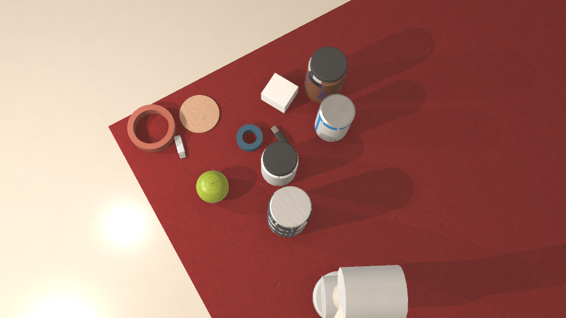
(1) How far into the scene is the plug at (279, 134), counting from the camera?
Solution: 1.24m
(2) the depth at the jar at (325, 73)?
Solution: 1.14m
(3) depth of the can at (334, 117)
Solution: 1.15m
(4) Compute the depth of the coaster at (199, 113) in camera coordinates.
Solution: 1.25m
